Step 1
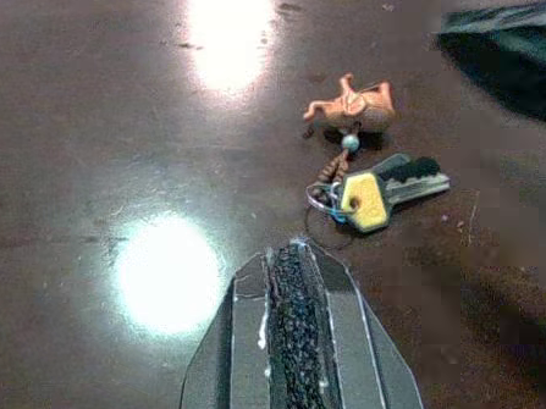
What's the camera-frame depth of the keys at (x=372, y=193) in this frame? 18.8 cm
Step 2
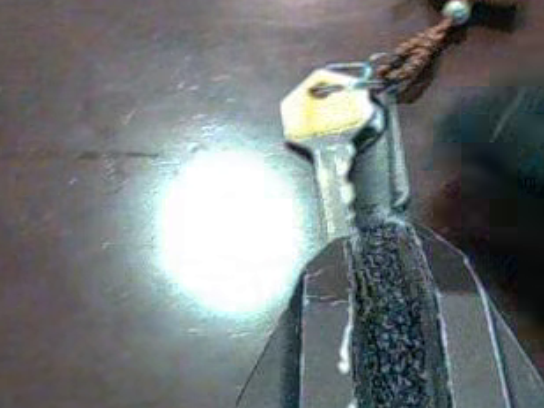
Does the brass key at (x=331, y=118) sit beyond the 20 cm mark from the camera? no
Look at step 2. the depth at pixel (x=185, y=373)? 14.6 cm
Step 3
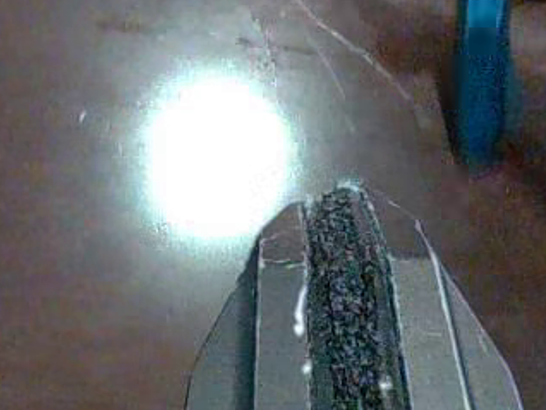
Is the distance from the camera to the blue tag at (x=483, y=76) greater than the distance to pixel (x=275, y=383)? yes
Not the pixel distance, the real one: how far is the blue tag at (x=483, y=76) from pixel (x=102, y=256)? 9.4 cm
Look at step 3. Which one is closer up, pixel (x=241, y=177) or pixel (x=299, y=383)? pixel (x=299, y=383)
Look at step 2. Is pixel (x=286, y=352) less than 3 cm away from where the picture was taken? no
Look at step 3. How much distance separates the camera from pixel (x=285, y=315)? 8.0 cm
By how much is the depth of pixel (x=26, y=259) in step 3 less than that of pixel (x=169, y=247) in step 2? 2.5 cm
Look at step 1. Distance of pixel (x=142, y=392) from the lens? 13.9 cm
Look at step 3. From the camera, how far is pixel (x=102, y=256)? 13.9 cm
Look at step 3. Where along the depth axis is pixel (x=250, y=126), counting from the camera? 15.5 cm
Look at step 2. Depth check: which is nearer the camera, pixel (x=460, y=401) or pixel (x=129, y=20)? pixel (x=460, y=401)
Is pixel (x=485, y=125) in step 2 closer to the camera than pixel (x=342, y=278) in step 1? no
